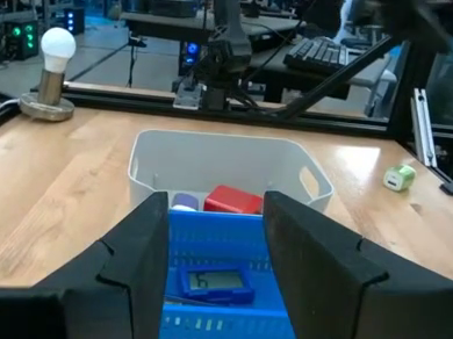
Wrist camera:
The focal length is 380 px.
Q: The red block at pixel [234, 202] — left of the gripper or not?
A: Nope
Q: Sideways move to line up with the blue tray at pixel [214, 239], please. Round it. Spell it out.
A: Two centimetres to the right
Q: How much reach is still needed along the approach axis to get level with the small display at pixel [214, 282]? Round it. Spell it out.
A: Sixteen centimetres
